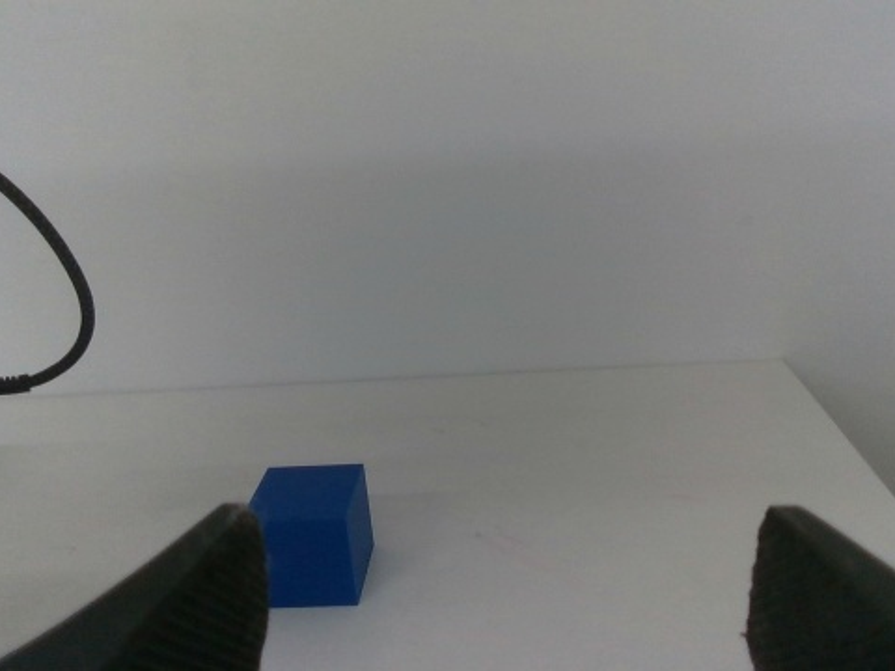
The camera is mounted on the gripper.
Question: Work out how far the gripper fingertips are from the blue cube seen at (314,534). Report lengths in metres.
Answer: The blue cube seen at (314,534) is 0.29 m away.

